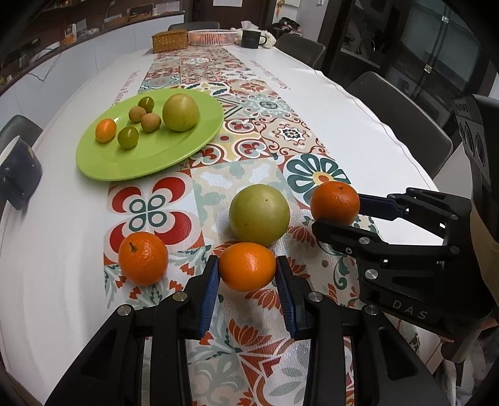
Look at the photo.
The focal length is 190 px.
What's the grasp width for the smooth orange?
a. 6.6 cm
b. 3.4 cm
b.
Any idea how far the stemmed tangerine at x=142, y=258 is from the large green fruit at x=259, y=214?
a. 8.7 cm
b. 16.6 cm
a.
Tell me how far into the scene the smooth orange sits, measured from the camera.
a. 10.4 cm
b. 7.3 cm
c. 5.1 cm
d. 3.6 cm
a.
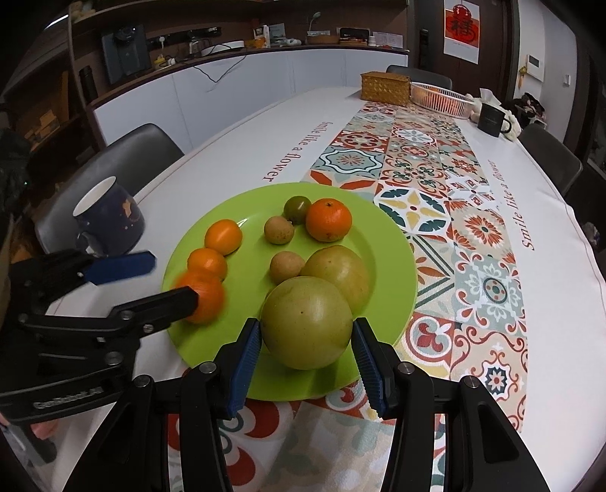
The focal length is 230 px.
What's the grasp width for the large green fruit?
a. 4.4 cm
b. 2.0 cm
a.
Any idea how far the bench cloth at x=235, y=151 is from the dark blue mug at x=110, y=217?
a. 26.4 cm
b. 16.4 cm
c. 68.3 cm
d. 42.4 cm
a.
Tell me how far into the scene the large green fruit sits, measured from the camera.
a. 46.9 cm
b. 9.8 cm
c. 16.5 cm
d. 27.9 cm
b.
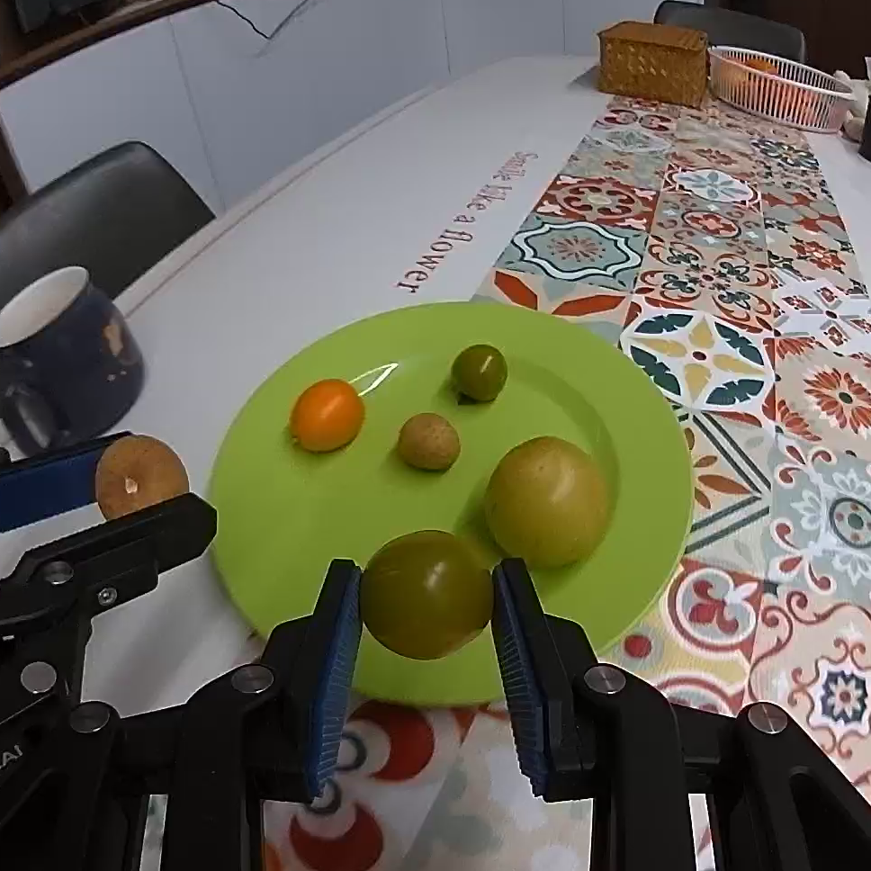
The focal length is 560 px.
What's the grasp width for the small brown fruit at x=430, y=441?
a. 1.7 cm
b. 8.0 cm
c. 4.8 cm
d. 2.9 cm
d.
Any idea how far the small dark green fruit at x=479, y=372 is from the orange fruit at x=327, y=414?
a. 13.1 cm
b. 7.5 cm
b.
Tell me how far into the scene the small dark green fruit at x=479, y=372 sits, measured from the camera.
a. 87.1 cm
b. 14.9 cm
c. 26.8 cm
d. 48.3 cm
c.
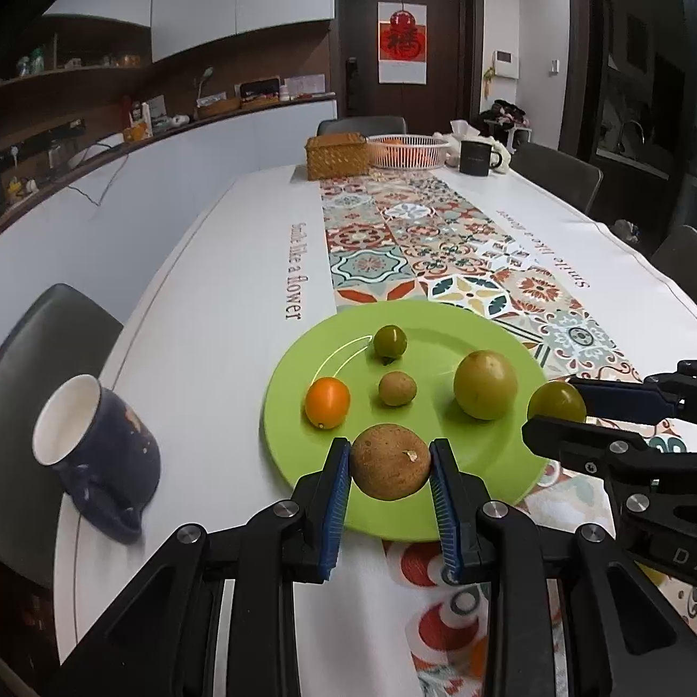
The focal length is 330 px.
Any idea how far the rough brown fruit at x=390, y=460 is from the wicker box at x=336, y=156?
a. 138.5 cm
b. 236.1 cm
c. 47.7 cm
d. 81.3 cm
d.
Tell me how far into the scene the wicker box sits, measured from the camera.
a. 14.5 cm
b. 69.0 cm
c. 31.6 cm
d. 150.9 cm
b.
